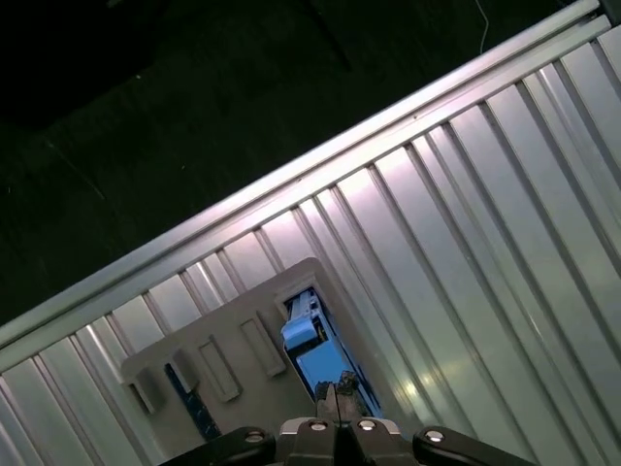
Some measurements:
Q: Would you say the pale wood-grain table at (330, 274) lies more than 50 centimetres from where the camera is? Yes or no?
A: This photo doesn't show any pale wood-grain table.
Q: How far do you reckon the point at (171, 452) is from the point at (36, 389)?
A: 13.8 centimetres
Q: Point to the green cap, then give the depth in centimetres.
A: I don't see any green cap in this image.
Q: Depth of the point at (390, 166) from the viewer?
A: 35.2 centimetres
